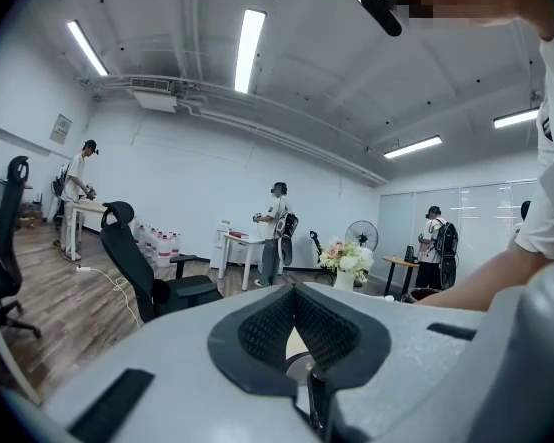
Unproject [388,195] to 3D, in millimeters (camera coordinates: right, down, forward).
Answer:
(3364, -748, 3813)

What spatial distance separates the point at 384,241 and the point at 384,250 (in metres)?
0.265

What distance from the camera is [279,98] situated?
9.320ft

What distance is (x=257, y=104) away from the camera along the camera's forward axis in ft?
9.265

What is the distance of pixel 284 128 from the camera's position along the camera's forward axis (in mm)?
3297

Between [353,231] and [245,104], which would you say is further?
[353,231]

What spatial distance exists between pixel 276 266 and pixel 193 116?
3.641 meters

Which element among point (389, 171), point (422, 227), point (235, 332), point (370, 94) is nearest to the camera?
point (235, 332)

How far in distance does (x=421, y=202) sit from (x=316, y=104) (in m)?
3.579

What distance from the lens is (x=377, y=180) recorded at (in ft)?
12.684

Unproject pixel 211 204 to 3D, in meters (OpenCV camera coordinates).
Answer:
(-1.345, -0.334, 2.979)

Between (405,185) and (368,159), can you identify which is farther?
(368,159)

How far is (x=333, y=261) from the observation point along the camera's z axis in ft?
1.702

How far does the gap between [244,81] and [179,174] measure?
2.165 metres

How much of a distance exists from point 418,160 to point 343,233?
298.9 cm

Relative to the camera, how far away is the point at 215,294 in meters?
1.129

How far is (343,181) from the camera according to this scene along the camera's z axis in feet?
12.927

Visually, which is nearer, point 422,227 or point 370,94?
point 370,94

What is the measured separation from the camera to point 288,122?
3297 millimetres

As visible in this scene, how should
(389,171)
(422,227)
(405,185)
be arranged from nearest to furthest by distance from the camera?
(422,227) → (405,185) → (389,171)

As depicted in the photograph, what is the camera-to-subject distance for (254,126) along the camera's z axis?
2.609m

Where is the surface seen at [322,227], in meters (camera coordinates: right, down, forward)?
(1.166, 0.164, 3.764)

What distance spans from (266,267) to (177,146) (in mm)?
3047
